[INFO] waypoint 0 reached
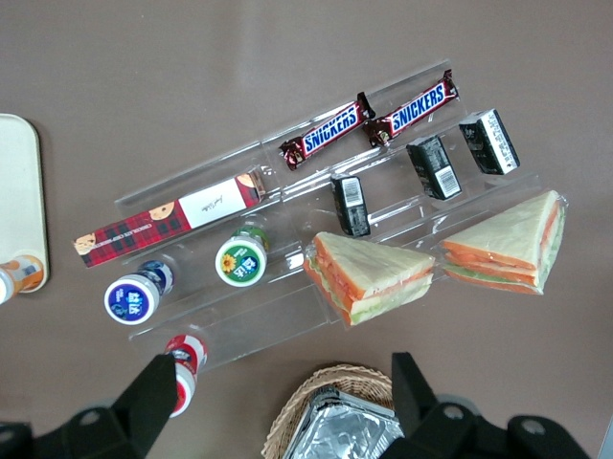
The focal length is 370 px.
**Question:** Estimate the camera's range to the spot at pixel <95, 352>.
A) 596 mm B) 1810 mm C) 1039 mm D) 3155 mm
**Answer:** A)

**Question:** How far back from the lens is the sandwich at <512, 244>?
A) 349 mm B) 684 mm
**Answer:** A)

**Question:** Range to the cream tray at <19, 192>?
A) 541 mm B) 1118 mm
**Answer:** A)

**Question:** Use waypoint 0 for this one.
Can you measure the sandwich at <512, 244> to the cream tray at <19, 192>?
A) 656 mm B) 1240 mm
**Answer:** A)

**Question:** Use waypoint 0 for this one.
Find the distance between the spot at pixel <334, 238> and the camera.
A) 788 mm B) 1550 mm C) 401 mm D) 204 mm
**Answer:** C)

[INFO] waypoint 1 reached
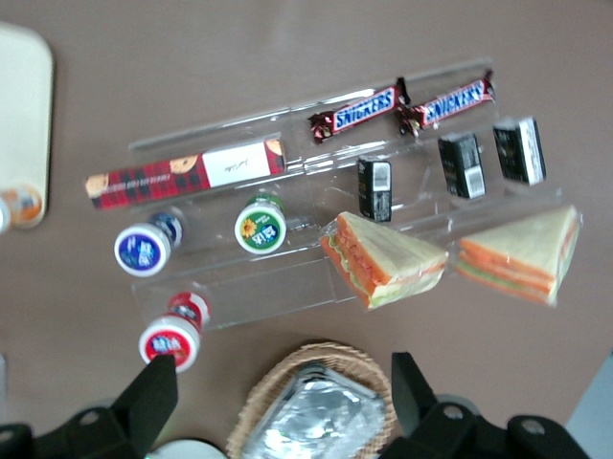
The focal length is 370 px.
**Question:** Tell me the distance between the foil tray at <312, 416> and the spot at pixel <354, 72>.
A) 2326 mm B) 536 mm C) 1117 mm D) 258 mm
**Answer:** B)

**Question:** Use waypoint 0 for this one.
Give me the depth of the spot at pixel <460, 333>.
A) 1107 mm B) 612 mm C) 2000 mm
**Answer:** B)

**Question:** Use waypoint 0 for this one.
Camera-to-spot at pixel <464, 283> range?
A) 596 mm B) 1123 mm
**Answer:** A)

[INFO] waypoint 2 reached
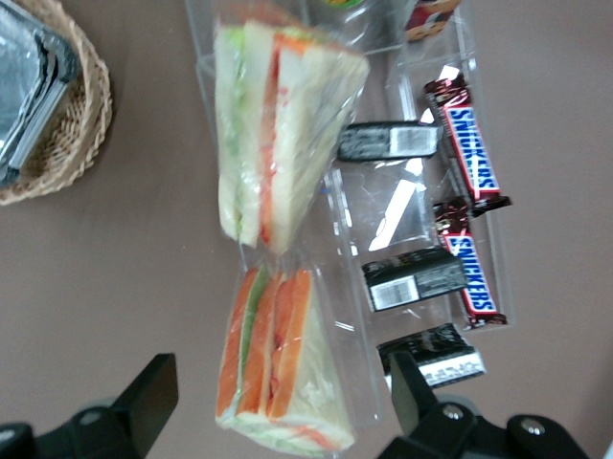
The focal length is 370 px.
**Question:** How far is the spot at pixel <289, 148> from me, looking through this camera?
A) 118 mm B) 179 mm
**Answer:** B)

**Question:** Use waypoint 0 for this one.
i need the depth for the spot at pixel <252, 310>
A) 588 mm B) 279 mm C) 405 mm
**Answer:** A)

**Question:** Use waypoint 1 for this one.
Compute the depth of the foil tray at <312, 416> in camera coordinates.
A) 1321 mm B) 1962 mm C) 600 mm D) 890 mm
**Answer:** C)

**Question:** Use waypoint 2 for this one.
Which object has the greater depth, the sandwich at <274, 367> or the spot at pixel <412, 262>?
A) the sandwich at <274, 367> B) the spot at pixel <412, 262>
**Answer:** B)

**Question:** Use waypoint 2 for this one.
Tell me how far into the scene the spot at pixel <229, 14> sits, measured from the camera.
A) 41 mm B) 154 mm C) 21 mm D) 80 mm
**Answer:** B)

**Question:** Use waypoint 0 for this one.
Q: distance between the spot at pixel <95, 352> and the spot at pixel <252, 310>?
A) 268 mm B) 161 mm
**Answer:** A)

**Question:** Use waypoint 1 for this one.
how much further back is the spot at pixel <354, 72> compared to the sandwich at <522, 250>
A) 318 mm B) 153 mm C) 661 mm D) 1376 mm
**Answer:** B)

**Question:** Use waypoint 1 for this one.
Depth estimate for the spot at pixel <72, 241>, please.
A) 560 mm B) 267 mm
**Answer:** A)

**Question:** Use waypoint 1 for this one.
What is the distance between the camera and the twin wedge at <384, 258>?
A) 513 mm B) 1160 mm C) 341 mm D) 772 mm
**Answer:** C)

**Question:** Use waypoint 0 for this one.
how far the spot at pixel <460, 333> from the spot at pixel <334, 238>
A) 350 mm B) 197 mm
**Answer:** A)

